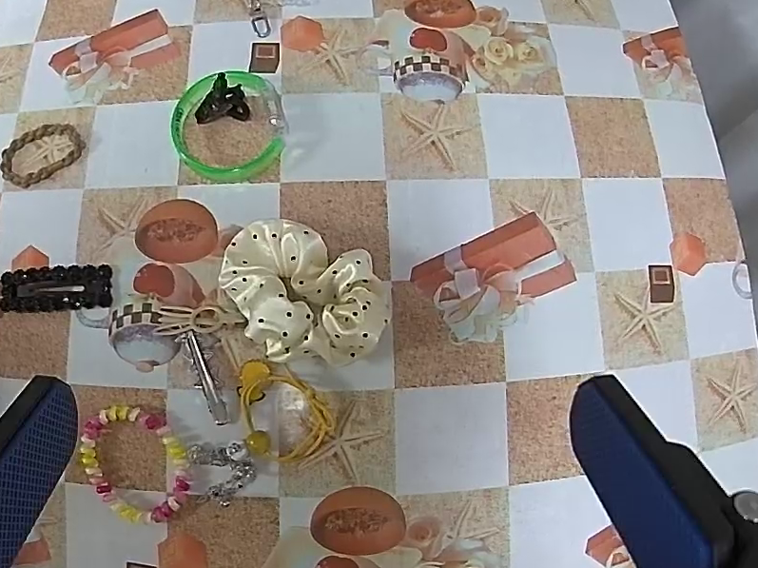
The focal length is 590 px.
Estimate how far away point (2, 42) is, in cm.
41.3
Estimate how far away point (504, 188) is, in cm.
36.2
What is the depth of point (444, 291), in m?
0.342
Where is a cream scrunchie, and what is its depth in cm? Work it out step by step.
Pixel: (276, 268)
Edge pixels: (277, 360), (324, 243)
Apparent span = sqrt((324 - 277)^2 + (360 - 243)^2) = 126 px
Actual span: about 7.0 cm
Distance = focal length * actual span / apparent span = 590 * 7.0 / 126 = 32.8 cm
